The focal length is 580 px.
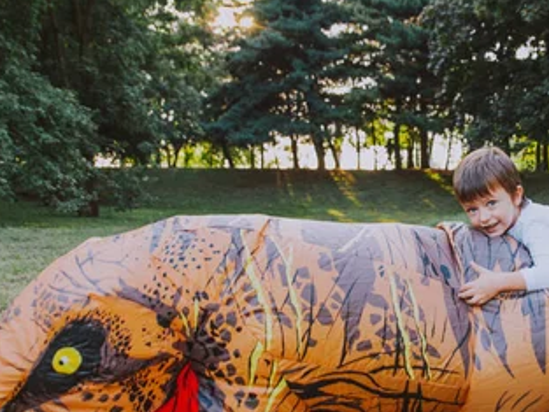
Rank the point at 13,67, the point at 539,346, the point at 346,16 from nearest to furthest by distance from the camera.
the point at 539,346 → the point at 13,67 → the point at 346,16

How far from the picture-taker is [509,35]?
18456 millimetres

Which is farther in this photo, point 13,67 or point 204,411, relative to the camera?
point 13,67

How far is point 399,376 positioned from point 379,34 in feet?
95.2

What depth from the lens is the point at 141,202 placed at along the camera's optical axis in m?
21.8

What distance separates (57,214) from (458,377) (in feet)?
69.3

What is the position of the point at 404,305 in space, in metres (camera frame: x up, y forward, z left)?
(-0.39, 2.23, -0.51)

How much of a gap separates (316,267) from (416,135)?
115 ft

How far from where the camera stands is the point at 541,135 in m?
17.1

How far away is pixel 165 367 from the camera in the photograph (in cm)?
229

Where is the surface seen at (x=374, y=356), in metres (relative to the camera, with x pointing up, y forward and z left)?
(-0.58, 2.18, -0.39)

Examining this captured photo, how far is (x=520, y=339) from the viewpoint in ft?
7.12

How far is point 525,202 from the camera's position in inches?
103

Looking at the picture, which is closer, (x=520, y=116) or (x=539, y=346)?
(x=539, y=346)

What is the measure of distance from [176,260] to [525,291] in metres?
1.42

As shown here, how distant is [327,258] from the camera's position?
7.55ft

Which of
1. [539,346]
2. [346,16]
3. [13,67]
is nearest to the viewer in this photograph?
[539,346]

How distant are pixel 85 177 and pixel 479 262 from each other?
17.0 metres

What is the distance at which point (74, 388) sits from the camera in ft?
7.21

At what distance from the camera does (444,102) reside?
95.7 ft

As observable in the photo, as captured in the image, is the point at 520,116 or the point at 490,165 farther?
the point at 520,116

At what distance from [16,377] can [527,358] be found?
187 centimetres

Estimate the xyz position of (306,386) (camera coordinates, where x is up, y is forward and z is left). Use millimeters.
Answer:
(-682, 2196, -126)
